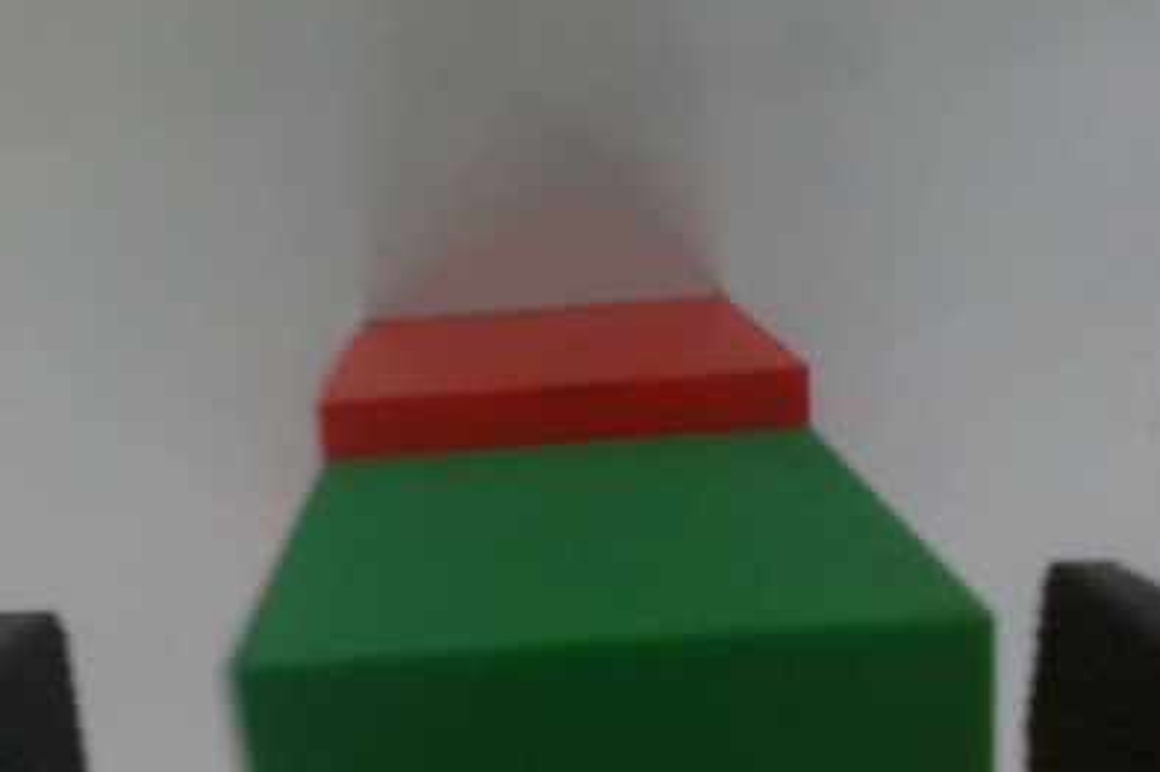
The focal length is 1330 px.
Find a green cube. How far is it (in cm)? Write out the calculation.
Pixel: (616, 658)
Edges: (237, 661), (990, 661)
Apparent size = 990 - 237 = 753 px
True size: about 5.6 cm
Depth = focal length * true size / apparent size = 1330 * 5.6 / 753 = 9.9 cm
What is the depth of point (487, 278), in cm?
18.3
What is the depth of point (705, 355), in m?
0.154
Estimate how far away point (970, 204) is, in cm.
17.8
